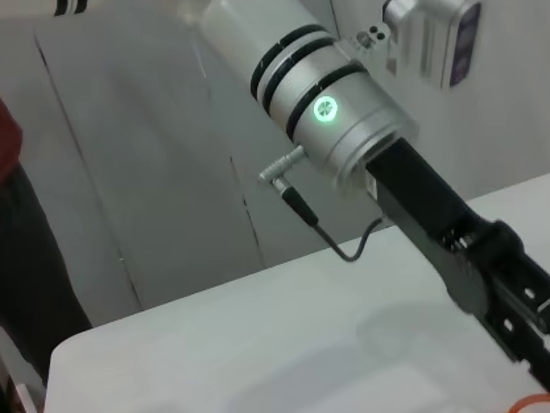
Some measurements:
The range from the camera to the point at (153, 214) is 227 centimetres.
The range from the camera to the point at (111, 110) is 215 centimetres.
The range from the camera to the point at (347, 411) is 56 centimetres.
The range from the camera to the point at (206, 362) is 68 centimetres.
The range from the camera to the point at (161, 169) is 222 centimetres.
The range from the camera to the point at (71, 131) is 216 centimetres.
